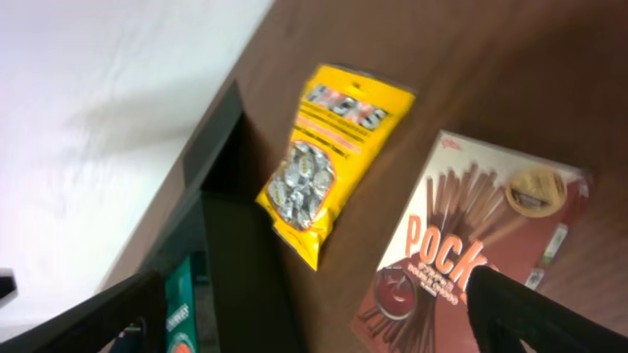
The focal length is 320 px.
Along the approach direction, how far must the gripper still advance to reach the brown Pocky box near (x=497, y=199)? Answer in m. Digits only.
0.076

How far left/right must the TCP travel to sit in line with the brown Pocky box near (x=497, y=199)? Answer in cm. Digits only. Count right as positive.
+9.8

